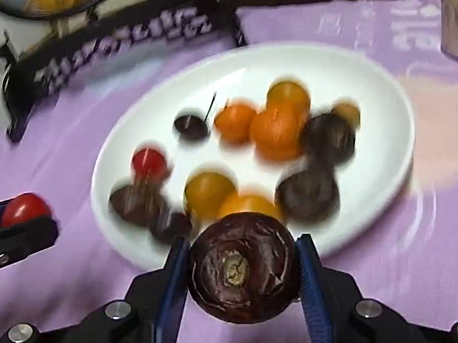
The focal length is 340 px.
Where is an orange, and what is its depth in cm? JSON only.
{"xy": [232, 123], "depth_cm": 26.7}
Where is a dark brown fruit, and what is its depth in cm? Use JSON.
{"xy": [245, 271], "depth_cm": 10.6}
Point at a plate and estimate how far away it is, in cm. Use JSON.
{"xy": [334, 75], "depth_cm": 30.0}
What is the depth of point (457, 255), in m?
0.169
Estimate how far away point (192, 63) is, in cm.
45.4
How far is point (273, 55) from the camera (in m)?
0.339
